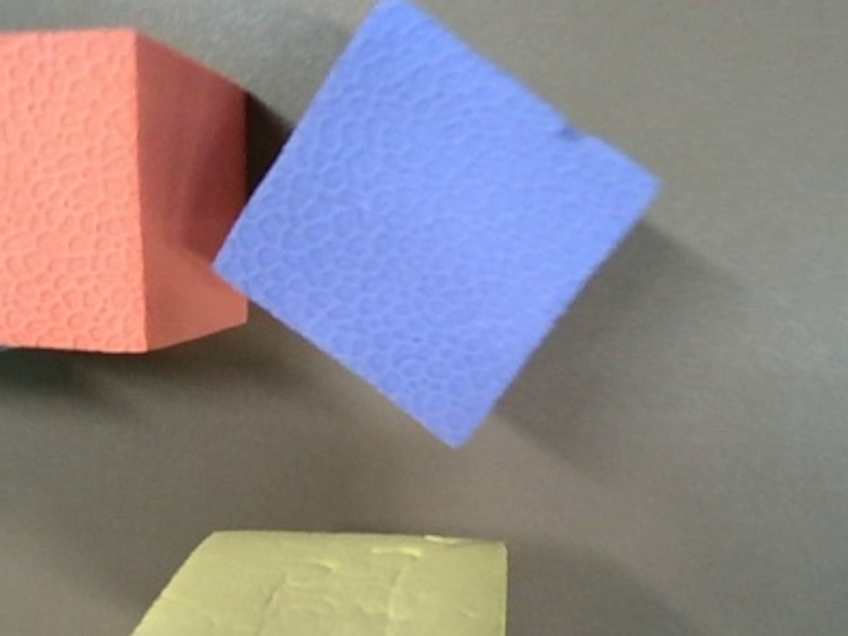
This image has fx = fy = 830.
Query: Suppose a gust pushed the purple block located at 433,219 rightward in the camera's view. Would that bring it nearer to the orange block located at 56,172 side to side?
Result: No
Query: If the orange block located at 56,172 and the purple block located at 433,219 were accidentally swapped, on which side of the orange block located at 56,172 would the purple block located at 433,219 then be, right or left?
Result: Left
